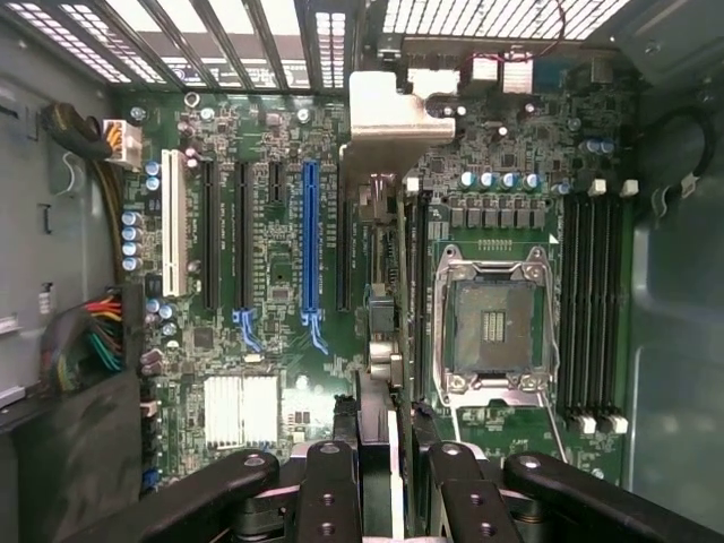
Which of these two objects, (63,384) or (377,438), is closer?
(377,438)

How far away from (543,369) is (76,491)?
0.861 feet

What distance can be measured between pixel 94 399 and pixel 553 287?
26.7 cm

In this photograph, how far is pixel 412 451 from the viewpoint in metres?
0.122

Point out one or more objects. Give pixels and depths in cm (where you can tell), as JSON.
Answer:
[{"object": "motherboard", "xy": [260, 339], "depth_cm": 27.8}, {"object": "gpu", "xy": [386, 328]}]

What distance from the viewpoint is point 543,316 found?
28.5cm

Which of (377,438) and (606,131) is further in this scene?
(606,131)

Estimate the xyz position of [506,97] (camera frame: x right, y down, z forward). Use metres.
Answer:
(0.086, -0.106, 0.261)

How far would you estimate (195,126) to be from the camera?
271 mm

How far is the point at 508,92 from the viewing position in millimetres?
250

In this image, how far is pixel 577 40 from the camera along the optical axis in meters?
0.240

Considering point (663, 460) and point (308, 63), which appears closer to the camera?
point (308, 63)

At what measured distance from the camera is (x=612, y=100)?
0.281 metres

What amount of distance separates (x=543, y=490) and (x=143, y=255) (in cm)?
25.6

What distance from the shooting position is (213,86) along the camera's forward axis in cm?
26.3

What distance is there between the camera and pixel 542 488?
93mm

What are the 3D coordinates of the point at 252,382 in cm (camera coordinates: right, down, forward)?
(-6.7, 6.6, 27.7)

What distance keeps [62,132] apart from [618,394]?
349 mm
